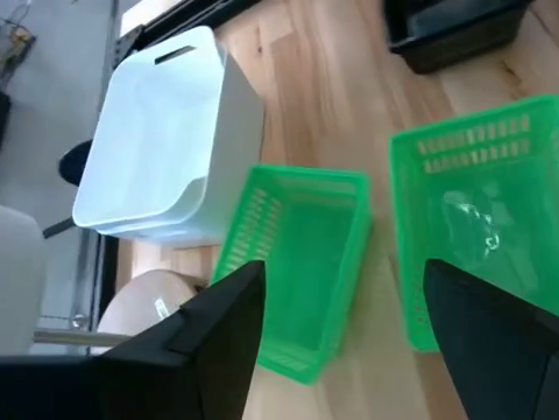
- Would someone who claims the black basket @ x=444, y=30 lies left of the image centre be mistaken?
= yes
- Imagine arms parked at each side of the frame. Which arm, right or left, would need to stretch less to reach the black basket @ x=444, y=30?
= right
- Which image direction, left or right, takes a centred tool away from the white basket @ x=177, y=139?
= right
